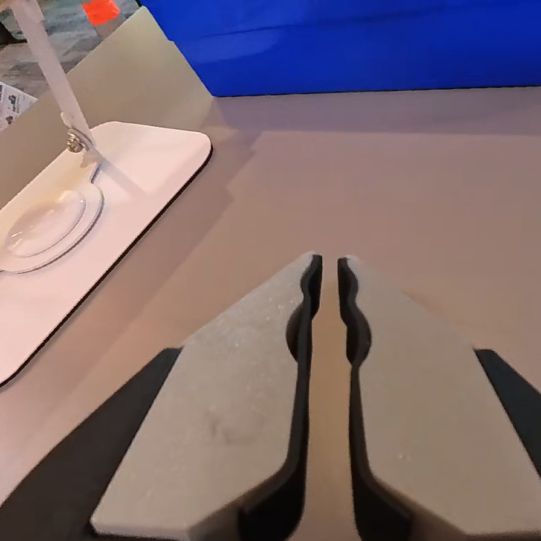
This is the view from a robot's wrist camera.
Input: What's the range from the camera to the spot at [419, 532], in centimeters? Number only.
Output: 6
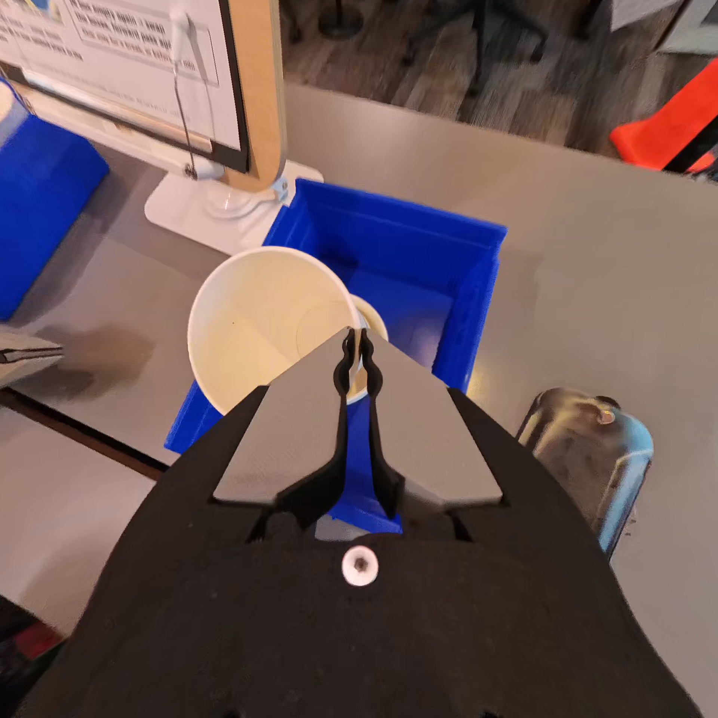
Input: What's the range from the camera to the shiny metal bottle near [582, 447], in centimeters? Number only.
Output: 30
